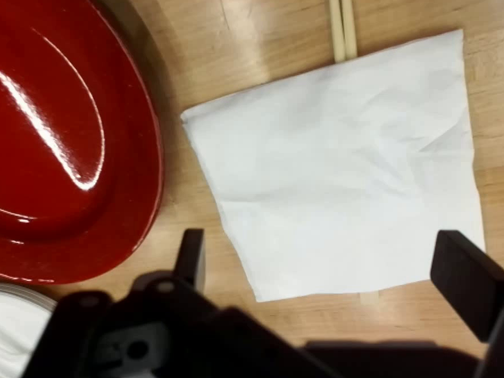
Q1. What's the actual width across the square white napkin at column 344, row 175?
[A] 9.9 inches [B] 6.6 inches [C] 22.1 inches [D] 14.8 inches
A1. [B] 6.6 inches

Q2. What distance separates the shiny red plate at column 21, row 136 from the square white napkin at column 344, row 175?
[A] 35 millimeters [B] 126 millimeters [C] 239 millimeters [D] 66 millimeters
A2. [C] 239 millimeters

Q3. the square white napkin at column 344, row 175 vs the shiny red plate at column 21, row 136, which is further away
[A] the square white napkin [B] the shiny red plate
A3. [B] the shiny red plate

